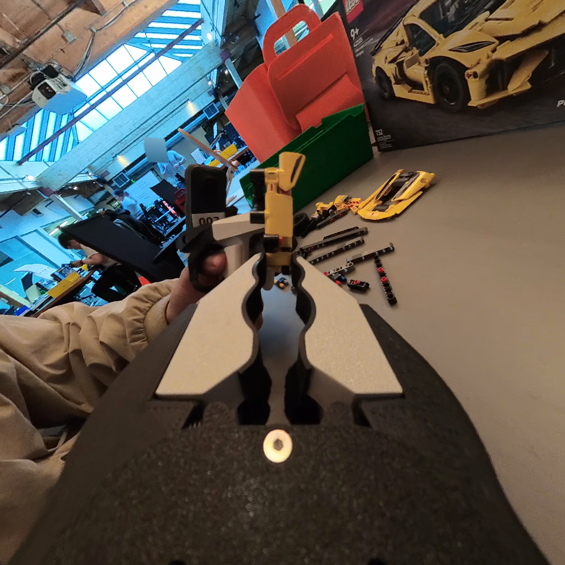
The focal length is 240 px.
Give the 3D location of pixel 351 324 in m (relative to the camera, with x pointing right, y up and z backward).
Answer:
(0.025, -0.015, -0.085)

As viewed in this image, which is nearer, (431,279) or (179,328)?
(179,328)

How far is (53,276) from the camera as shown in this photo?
3017 mm

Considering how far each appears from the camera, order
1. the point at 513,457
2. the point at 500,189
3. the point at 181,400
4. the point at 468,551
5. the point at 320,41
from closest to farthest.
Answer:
the point at 468,551 < the point at 181,400 < the point at 513,457 < the point at 500,189 < the point at 320,41

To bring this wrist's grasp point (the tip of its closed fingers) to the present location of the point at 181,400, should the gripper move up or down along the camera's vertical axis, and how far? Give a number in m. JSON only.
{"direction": "down", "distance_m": 0.046}

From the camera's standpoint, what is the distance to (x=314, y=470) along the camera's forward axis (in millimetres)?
46

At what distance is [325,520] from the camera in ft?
0.132

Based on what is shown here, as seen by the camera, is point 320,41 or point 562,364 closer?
point 562,364

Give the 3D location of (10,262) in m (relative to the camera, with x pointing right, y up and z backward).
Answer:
(-5.382, 0.387, -4.689)

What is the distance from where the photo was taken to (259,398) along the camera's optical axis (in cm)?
22.3

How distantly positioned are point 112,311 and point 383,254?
356mm

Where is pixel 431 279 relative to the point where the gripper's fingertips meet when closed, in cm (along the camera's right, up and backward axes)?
(13.7, -1.3, -6.4)

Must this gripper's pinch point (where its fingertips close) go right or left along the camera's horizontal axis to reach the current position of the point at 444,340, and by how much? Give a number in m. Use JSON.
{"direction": "right", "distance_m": 0.120}

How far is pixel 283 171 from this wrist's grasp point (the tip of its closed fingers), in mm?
51

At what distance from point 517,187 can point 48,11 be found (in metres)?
5.567

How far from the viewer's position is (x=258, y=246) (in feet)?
0.684

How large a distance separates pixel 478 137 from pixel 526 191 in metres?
0.176

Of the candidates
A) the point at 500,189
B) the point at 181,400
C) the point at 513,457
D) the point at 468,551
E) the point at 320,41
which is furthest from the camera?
the point at 320,41

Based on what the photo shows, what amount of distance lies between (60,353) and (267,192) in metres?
0.382

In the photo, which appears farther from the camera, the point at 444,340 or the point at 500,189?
the point at 500,189

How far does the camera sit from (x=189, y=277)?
8.94 inches

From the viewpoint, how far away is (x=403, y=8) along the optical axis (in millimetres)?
321

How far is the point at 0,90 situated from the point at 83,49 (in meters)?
1.264

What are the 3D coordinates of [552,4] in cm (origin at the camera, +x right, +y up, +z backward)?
(25.8, 26.6, -22.7)

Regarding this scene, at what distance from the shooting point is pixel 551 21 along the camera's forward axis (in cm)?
23.2

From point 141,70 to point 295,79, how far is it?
6.510 meters

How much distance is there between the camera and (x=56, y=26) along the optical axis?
126.98 inches
